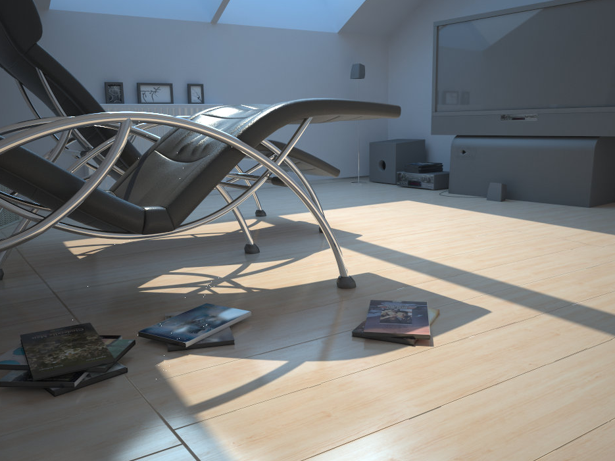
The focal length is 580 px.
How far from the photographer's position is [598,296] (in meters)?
2.09

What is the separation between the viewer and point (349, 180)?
6227 mm

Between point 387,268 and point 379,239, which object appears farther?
point 379,239

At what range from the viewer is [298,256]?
9.15 feet

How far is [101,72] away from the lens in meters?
4.66

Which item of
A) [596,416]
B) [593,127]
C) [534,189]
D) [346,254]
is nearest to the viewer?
[596,416]

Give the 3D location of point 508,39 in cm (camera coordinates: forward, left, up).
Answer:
(448, -154, 147)

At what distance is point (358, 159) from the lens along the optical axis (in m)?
5.91

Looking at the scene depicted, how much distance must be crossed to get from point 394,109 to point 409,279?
690mm

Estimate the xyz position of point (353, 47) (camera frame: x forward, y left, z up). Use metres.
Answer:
(6.01, -0.47, 1.88)

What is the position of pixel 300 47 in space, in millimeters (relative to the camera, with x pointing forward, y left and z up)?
(5654, 70, 1773)

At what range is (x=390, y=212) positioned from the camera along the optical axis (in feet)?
13.4

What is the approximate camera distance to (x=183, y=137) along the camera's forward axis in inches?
93.2

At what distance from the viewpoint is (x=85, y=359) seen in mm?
1448

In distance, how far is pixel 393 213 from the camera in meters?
4.01

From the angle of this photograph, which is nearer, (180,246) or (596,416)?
(596,416)

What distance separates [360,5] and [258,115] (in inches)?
156

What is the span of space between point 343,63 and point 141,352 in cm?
485

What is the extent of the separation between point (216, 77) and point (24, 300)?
3489mm

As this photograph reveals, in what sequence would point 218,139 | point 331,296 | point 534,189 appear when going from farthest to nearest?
point 534,189
point 331,296
point 218,139

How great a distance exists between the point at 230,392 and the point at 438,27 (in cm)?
435

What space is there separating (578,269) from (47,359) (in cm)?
205

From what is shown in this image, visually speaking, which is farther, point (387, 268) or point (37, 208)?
point (387, 268)
